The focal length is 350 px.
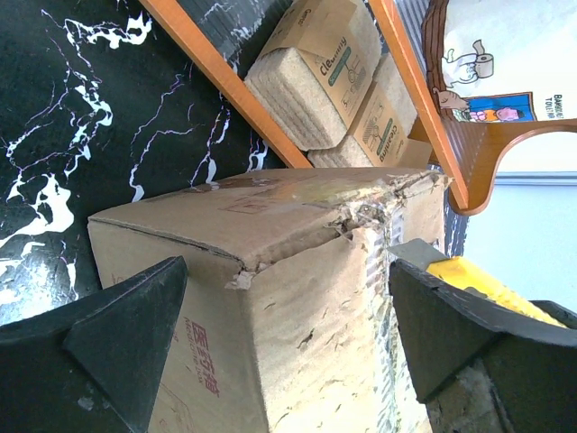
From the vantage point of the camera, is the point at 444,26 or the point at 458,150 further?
the point at 458,150

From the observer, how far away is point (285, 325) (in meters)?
0.137

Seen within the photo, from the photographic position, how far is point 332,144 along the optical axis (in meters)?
0.343

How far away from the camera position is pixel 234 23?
33.1cm

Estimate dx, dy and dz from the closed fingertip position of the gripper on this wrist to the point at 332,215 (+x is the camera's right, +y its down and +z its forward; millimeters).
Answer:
(21, -21, 10)

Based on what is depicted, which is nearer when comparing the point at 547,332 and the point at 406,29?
the point at 547,332

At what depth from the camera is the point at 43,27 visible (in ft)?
0.741

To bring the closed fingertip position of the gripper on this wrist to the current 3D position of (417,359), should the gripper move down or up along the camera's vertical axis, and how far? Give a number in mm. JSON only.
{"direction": "down", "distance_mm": 27}

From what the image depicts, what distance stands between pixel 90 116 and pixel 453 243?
0.788 m

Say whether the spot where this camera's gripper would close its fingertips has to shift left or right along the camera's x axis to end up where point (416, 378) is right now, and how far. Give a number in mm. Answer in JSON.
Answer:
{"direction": "right", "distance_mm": 44}

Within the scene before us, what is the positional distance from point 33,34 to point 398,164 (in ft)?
1.216

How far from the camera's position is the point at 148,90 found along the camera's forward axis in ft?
0.911

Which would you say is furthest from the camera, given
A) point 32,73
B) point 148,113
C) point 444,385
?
point 148,113

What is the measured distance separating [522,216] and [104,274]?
964 millimetres

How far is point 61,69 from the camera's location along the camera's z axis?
0.235 m

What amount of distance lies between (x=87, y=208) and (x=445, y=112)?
0.298 metres

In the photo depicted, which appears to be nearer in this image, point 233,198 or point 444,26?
point 233,198

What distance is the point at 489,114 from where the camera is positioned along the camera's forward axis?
28.9cm

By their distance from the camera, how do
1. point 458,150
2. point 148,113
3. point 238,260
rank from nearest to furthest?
point 238,260
point 148,113
point 458,150

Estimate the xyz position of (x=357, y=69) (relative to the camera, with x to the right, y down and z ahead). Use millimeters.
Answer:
(69, -152, 354)

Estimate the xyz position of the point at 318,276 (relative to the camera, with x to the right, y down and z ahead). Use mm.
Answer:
(12, 24, 149)

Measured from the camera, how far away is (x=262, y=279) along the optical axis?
0.127 meters

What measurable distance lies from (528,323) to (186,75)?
302 millimetres

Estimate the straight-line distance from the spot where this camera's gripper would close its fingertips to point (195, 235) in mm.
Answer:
41

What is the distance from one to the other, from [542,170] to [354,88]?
2.488 ft

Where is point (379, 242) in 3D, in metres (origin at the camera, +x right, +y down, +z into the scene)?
(0.046, 0.012, 0.182)

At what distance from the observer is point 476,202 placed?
0.375m
